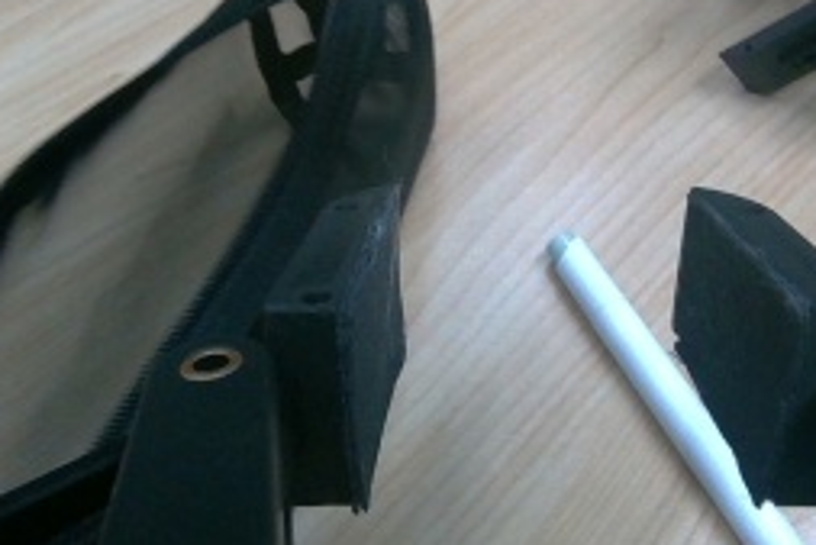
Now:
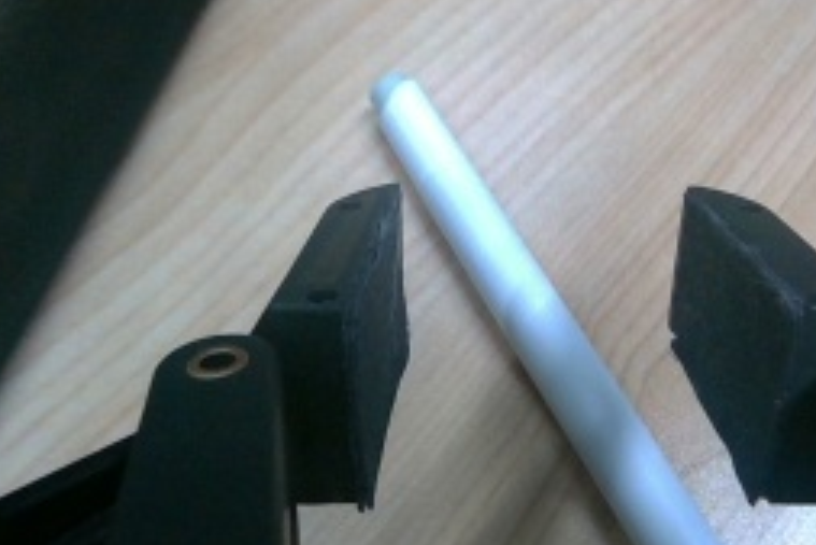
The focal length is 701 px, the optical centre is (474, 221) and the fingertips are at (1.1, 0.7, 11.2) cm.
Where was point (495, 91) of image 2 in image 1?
[632, 241]
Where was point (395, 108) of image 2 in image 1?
[569, 256]
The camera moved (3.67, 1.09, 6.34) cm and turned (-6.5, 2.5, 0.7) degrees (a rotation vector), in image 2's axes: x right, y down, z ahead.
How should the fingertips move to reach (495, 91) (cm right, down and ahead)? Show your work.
Match in image 1: (632, 241)
Lens distortion: small
With the camera's turn undone = (632, 241) rotated by (6.5, -2.5, -0.7) degrees = (600, 160)
Disparity in x = 600 - 495 = 105 px
Pixels from centre = 600 - 474 = 126 px
Depth = (focal length * move right - pixels from centre * move ahead) / disparity = (701 * 3.67 - 126 * 6.34) / 105 = (2572.67 - 798.84) / 105 = 1773.83 / 105 = 16.9 cm
Right of the camera = (x - centre x) * depth / focal length = (495 - 474) * 16.9 / 701 = 0.5 cm
Down from the camera = (y - centre y) * depth / focal length = (91 - 221) * 16.9 / 701 = -3.1 cm
From the fingertips = (right, down, depth) - fingertips = (0.5, -3.1, 16.9) - (1.1, 0.7, 11.2) = (-0.6, -3.8, 5.7) cm
Would the fingertips close on that exact spot? no
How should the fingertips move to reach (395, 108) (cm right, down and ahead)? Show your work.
Match in image 1: (569, 256)
Lens distortion: small
With the camera's turn undone = (569, 256) rotated by (6.5, -2.5, -0.7) degrees = (538, 175)
Disparity in x = 538 - 395 = 143 px
Pixels from centre = 538 - 474 = 64 px
Depth = (focal length * move right - pixels from centre * move ahead) / disparity = (701 * 3.67 - 64 * 6.34) / 143 = (2572.67 - 405.76) / 143 = 2166.91 / 143 = 15.2 cm
Right of the camera = (x - centre x) * depth / focal length = (395 - 474) * 15.2 / 701 = -1.7 cm
Down from the camera = (y - centre y) * depth / focal length = (108 - 221) * 15.2 / 701 = -2.5 cm
From the fingertips = (right, down, depth) - fingertips = (-1.7, -2.5, 15.2) - (1.1, 0.7, 11.2) = (-2.8, -3.2, 4.0) cm
Would the fingertips close on that exact spot? no
